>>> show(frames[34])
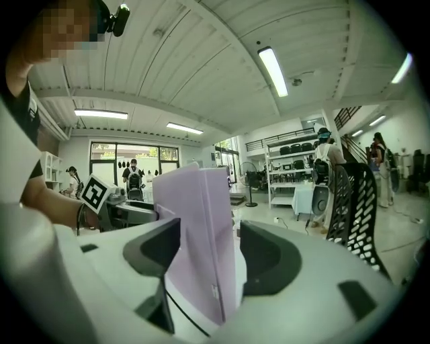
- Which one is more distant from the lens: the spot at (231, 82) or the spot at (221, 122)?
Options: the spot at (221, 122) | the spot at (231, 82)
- the spot at (221, 122)
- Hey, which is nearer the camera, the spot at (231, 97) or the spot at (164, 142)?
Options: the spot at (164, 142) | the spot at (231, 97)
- the spot at (231, 97)
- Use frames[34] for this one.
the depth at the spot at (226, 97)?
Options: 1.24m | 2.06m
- 2.06m
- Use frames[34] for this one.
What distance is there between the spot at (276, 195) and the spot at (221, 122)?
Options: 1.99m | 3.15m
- 3.15m
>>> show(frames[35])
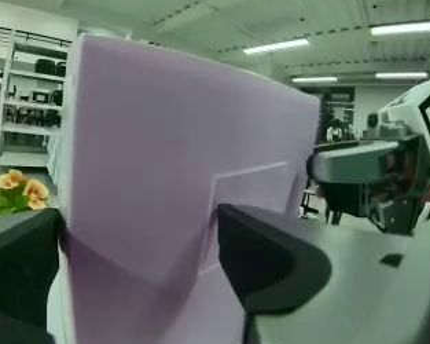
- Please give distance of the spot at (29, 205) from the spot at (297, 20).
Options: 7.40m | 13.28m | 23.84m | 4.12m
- 4.12m
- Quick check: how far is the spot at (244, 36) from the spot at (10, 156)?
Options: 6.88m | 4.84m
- 4.84m
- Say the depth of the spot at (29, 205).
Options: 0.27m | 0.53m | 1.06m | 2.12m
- 0.27m
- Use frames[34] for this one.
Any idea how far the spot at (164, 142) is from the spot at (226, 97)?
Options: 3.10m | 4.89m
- 3.10m
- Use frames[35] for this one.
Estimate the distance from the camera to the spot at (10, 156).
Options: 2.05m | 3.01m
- 2.05m
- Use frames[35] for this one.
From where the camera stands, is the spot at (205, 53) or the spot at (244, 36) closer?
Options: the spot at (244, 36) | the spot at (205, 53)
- the spot at (244, 36)
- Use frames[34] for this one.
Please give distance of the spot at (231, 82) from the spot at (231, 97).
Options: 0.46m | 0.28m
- 0.46m
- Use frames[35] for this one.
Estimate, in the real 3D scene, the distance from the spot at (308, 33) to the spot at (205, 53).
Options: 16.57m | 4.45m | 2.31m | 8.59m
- 2.31m
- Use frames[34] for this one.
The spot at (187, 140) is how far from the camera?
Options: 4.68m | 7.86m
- 4.68m
